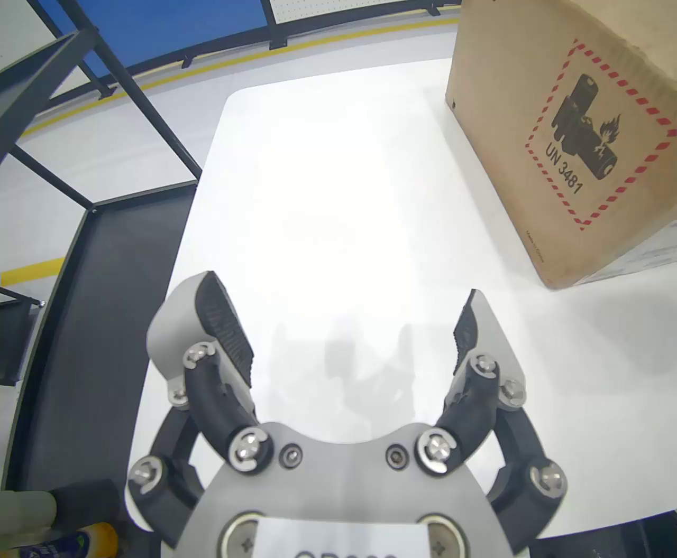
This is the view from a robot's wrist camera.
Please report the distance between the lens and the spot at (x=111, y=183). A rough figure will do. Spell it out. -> One hundred thirty-six centimetres
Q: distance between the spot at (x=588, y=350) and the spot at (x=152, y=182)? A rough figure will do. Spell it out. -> One hundred seventy-seven centimetres
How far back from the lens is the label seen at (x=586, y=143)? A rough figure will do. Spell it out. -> Fifteen centimetres
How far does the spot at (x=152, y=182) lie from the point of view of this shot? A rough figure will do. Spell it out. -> One hundred thirty-one centimetres
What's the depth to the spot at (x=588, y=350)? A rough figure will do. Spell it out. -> Twenty centimetres
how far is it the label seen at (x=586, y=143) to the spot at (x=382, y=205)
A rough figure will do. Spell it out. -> Eighteen centimetres
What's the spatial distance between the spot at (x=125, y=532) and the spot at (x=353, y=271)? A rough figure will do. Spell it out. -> Fifty-seven centimetres
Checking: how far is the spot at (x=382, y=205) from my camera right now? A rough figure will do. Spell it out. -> Twenty-nine centimetres
